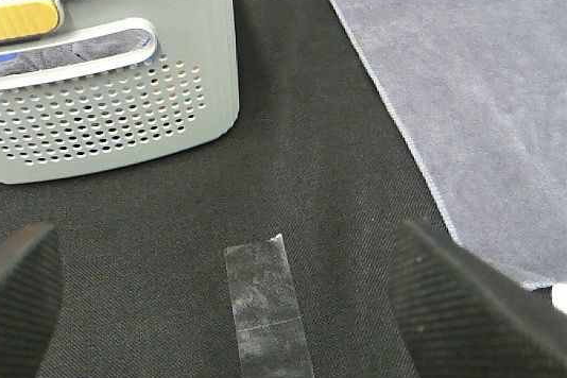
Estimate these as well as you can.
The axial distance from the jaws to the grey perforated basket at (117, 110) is 0.27 meters.
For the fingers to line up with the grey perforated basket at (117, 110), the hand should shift 0.08 meters to the left.
